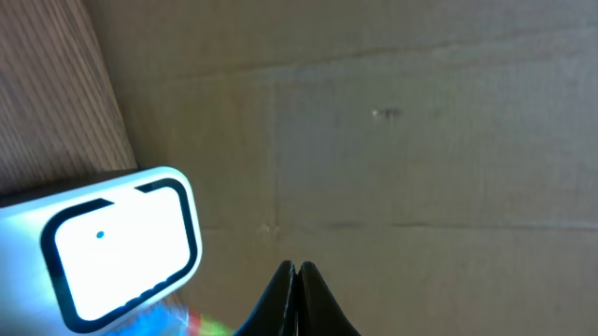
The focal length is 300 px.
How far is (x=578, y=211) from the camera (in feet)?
0.72

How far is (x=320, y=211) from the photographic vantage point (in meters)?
0.27

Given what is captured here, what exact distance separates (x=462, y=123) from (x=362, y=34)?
0.319 ft

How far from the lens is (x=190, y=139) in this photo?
279 millimetres

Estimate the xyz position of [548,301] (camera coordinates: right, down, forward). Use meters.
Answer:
(0.207, 0.112, 0.247)

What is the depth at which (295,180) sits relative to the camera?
0.27 metres

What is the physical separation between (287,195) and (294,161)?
33 mm

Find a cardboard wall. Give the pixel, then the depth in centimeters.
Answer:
(392, 140), 23.4 centimeters

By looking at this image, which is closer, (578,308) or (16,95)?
(16,95)

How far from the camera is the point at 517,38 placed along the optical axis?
19.3cm

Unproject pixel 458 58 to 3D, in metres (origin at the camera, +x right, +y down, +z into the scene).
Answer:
(0.110, -0.074, 0.205)

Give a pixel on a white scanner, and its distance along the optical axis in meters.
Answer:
(122,246), 0.180 meters

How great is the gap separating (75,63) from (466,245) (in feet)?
1.14

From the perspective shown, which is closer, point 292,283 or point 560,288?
point 292,283

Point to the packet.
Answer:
(178, 323)

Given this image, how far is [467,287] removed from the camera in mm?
260

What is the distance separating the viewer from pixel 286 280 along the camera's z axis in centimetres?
7.8

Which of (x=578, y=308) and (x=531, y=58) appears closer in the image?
(x=531, y=58)

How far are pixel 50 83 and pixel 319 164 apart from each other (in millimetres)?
209

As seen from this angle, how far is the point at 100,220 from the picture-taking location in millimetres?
169
